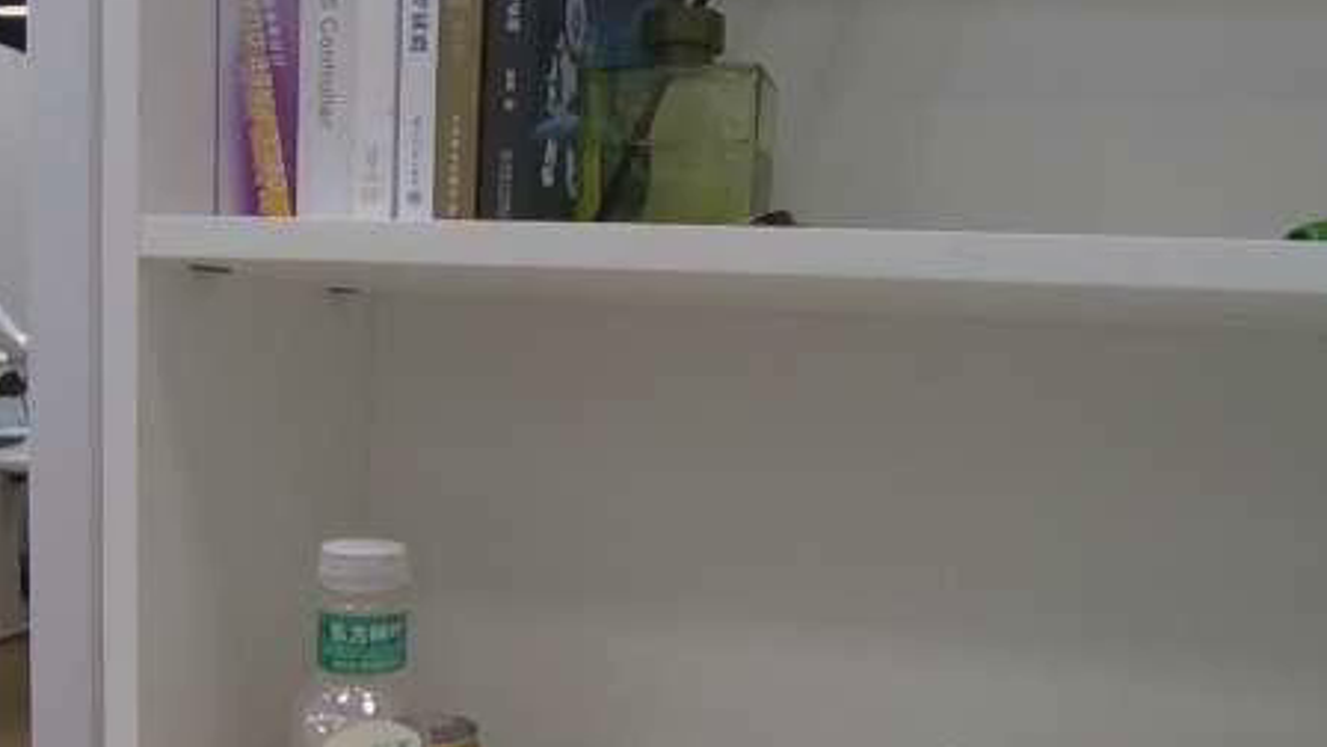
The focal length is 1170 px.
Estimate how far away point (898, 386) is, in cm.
67.0
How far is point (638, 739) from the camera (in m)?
0.731
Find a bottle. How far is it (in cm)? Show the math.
Position in the image: (676, 131)
Endpoints: (583, 108), (775, 117)
Size in the image = √((775 − 583)² + (117 − 108)²) = 192 px
Real size ≈ 9.4 cm
Depth = focal length × real size / size in the image = 1170 × 9.4 / 192 = 57.3 cm
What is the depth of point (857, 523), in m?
0.684
